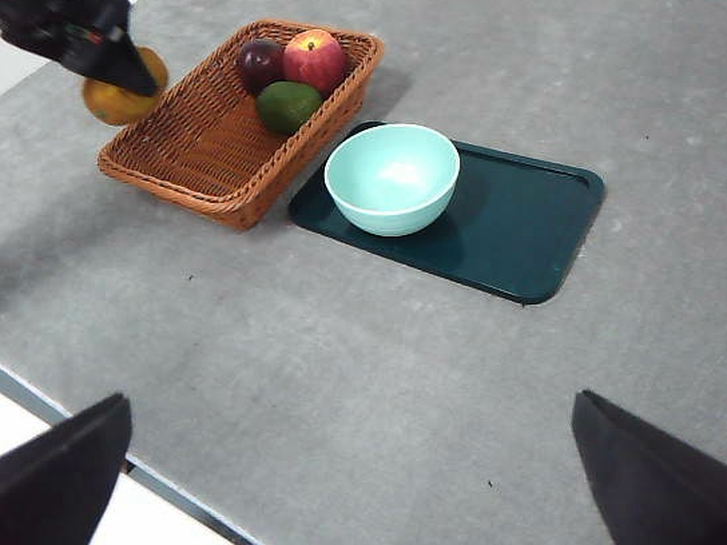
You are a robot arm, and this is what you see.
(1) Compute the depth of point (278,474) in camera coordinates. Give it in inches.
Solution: 17
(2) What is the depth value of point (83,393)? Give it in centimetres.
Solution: 50
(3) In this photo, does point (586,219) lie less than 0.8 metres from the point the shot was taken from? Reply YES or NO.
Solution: YES.
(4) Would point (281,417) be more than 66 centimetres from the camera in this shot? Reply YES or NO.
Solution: NO.
